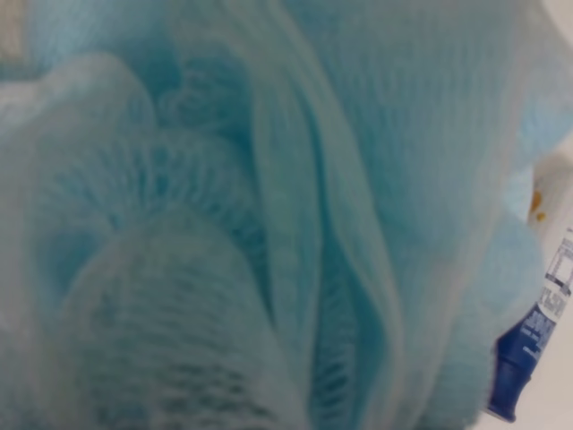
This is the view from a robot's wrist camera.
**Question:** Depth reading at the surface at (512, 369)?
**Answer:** 13.8 in

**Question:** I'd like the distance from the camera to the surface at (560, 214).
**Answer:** 14.5 in

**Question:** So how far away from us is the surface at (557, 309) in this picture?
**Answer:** 14.1 in

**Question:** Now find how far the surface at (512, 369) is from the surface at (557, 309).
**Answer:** 2.0 in

